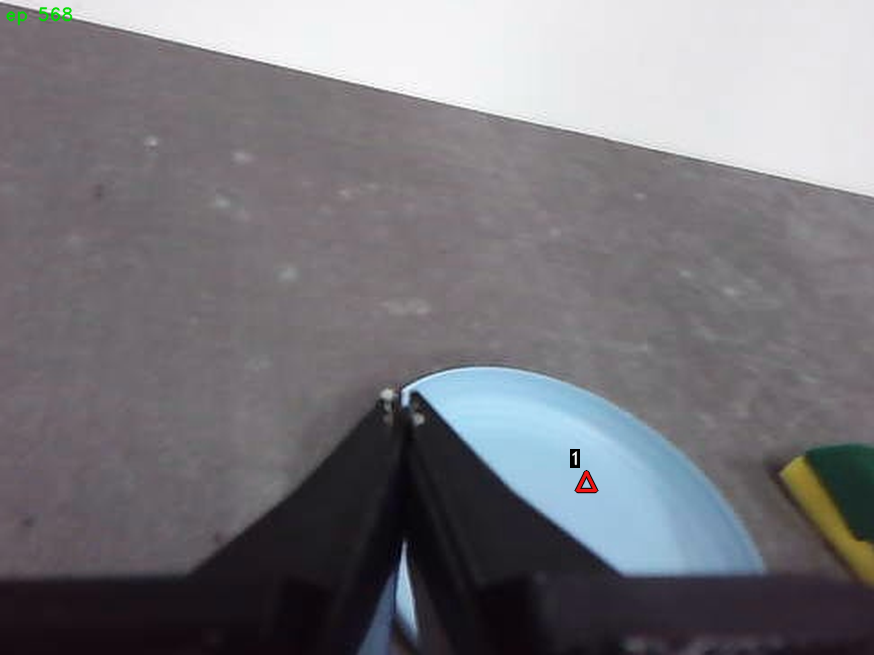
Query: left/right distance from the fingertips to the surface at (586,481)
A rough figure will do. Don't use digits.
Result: four inches to the right
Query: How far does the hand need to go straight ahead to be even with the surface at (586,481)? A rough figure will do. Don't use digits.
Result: ten inches
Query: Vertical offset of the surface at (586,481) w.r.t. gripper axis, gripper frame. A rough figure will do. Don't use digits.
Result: eight inches down
